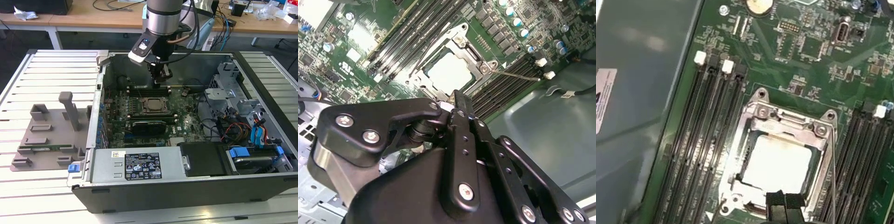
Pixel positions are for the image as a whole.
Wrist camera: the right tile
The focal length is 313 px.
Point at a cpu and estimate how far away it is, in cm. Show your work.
Pixel: (775, 161)
Edge pixels: (750, 157), (806, 176)
Apparent size = sqrt((806 - 750)^2 + (176 - 157)^2) = 59 px
Actual size: about 4.5 cm
Distance from the camera = focal length * actual size / apparent size = 313 * 4.5 / 59 = 23.9 cm
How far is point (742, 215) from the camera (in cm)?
24.5
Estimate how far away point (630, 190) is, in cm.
22.3
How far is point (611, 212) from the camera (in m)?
0.197
